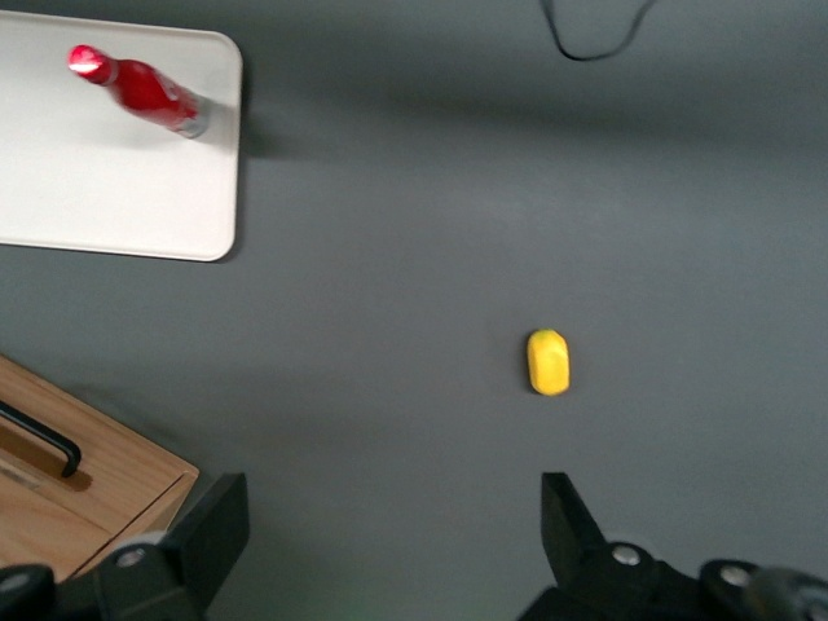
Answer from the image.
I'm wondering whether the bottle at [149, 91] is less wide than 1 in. No
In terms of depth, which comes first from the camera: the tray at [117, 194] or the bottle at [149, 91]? The bottle
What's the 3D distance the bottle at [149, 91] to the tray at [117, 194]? 182 mm
